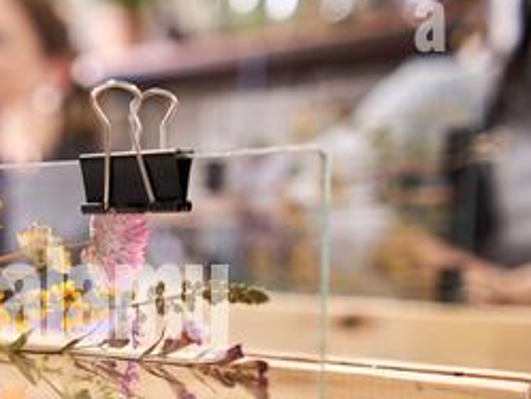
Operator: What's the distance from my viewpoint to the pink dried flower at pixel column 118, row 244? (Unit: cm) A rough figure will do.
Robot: The depth is 36 cm.
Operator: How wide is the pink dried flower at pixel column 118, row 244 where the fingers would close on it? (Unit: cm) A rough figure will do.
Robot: 2 cm, roughly.
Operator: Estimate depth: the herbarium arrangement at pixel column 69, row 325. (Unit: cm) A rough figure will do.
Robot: 37 cm, roughly.
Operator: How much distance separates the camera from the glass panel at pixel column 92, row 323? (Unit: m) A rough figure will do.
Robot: Maybe 0.36 m.
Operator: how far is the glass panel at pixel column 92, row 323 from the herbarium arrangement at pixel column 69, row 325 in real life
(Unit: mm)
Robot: 9 mm
